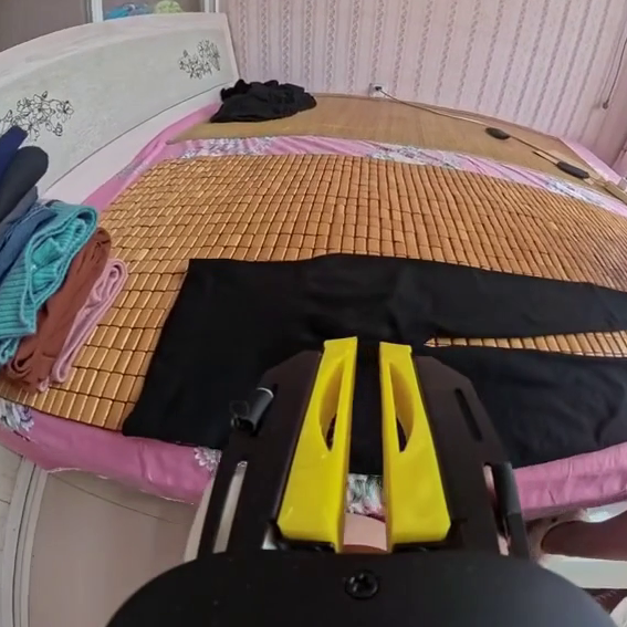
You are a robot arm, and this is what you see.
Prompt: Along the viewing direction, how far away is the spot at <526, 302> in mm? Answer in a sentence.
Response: In this image, the depth of the spot at <526, 302> is roughly 526 mm.

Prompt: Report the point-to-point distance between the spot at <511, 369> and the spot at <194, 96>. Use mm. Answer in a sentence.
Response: The estimated distance from the spot at <194, 96> to the spot at <511, 369> is 1941 mm.

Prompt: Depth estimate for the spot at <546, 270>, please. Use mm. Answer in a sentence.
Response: The spot at <546, 270> appears at a camera distance of 605 mm.

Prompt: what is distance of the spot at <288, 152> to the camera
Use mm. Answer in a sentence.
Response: The distance between the lens and the spot at <288, 152> is 1056 mm.

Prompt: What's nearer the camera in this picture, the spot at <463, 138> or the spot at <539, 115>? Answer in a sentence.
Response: For the spot at <463, 138> versus the spot at <539, 115>, closer to the camera is the spot at <463, 138>.

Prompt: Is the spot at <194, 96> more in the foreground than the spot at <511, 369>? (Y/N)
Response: N

